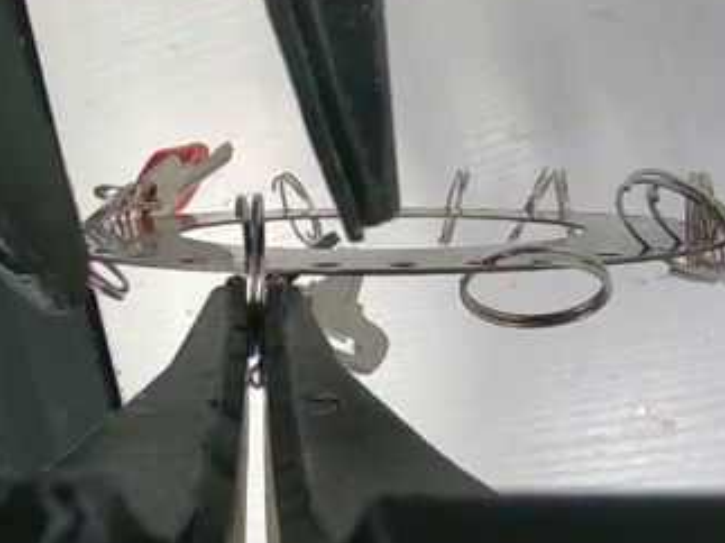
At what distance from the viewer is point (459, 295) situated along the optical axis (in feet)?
1.240

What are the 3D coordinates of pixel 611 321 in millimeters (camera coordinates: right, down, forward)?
(89, 18, 365)

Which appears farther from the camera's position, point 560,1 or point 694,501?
point 560,1

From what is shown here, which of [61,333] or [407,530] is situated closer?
[407,530]

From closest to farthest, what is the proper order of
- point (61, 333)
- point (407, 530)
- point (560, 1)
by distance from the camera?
point (407, 530)
point (560, 1)
point (61, 333)

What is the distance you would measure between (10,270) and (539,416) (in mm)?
286

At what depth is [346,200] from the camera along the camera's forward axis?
0.403 ft

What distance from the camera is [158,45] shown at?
1.292 feet

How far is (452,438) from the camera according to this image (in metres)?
0.385

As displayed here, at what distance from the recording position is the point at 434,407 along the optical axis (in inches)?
15.17

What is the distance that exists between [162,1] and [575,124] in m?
0.174

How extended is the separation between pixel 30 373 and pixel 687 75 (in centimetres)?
29.8

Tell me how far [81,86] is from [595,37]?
0.693ft

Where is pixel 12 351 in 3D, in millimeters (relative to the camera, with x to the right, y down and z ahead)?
(-159, 36, 429)

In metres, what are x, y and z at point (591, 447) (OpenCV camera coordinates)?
(0.083, 0.064, 0.373)

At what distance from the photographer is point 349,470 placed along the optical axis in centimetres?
8.1

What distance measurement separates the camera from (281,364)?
4.29 inches

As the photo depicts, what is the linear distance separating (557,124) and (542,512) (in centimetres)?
33.8

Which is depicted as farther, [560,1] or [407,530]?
[560,1]

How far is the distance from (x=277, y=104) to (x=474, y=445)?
154mm

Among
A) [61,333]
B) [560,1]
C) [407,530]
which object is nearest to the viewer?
[407,530]

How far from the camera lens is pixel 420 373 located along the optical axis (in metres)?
0.385

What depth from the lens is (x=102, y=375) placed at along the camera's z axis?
16.51 inches
